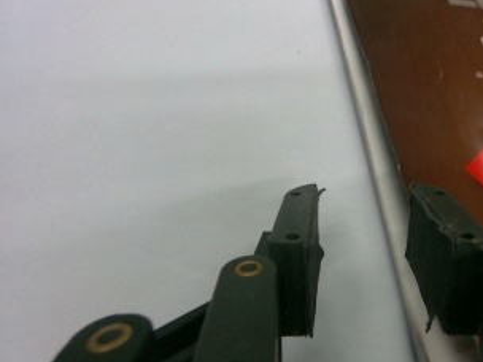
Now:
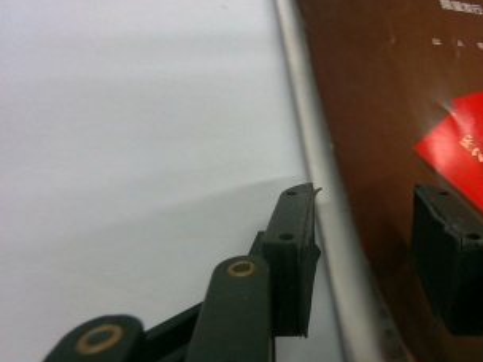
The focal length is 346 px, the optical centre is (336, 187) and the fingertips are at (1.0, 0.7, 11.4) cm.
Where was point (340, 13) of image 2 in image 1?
[397, 53]
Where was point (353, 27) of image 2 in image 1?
[409, 65]
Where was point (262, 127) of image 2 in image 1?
[334, 151]
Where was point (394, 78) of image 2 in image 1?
[446, 107]
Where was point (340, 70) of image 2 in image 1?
[400, 102]
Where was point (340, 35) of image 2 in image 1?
[399, 72]
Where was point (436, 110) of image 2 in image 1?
[482, 135]
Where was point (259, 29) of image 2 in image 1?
[329, 69]
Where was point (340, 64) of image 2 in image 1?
[400, 97]
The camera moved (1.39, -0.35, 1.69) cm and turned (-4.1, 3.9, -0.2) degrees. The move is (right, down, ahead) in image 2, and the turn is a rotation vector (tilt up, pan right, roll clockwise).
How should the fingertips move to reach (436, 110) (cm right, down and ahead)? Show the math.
In image 1: (482, 135)
Lens distortion: small
With the camera's turn undone = (482, 135) rotated by (4.1, -3.9, 0.2) degrees = (457, 112)
Shift in x = 457 - 436 = 21 px
Pixels from centre = 457 - 336 = 121 px
Depth = (focal length × move right - pixels from centre × move ahead) / shift = (346 × 1.39 - 121 × 1.69) / 21 = (480.94 - 204.49) / 21 = 276.45 / 21 = 13.2 cm
Right of the camera = (x - centre x) × depth / focal length = (436 - 336) × 13.2 / 346 = 3.8 cm
Down from the camera = (y - centre y) × depth / focal length = (110 - 187) × 13.2 / 346 = -2.9 cm
From the fingertips = (right, down, depth) - fingertips = (3.8, -2.9, 13.2) - (1.0, 0.7, 11.4) = (2.8, -3.6, 1.8) cm
Between the fingers? no
